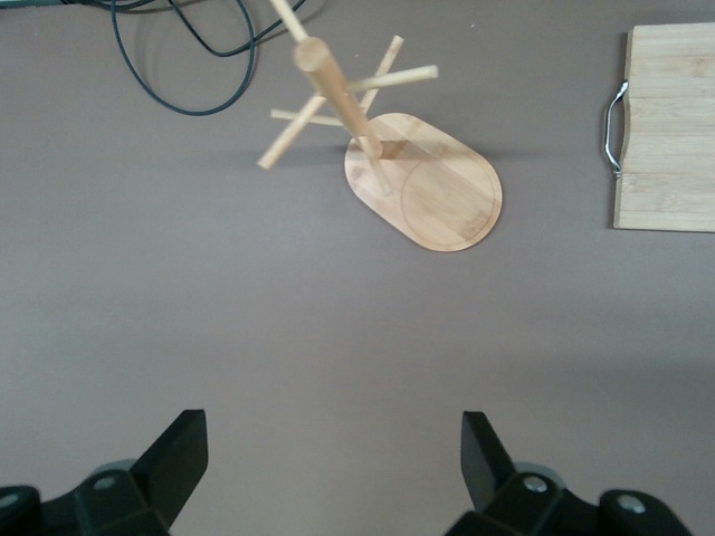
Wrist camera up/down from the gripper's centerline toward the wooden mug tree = Up.
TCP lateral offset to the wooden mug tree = Right by 10.8cm.
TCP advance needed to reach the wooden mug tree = 41.4cm.
